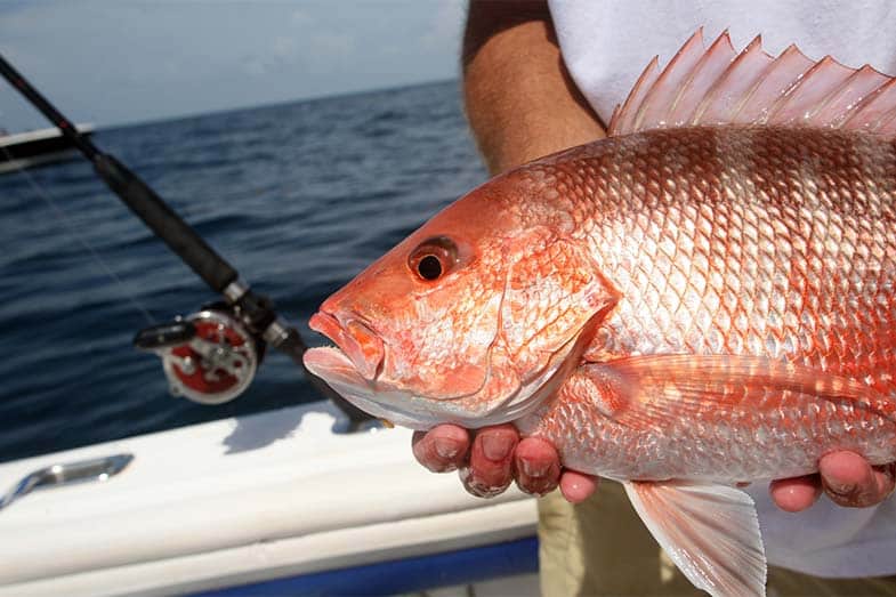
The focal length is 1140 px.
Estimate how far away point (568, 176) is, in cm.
63.7
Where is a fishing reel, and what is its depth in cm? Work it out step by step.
Location: (204, 354)
Opposite edges: (134, 338), (257, 366)
Size in pixels = sqrt((257 - 134)^2 + (366 - 338)^2) = 126 px
True size ≈ 12.5 cm
Distance from the camera = focal length * true size / size in pixels = 1140 * 12.5 / 126 = 113.1 cm
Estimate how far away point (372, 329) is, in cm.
61.6
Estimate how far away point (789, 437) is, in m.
0.615
